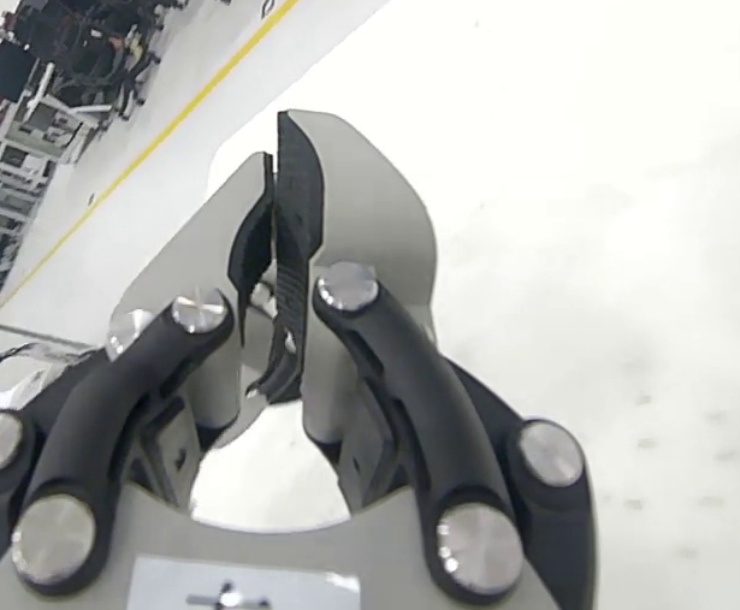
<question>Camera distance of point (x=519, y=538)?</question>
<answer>77 millimeters</answer>
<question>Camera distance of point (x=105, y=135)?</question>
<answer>4342 millimeters</answer>
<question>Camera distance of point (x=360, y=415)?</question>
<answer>91 millimeters</answer>
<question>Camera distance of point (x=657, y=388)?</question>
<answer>274 millimeters</answer>
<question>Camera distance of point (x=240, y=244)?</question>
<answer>101 millimeters</answer>
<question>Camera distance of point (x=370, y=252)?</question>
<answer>100 millimeters</answer>
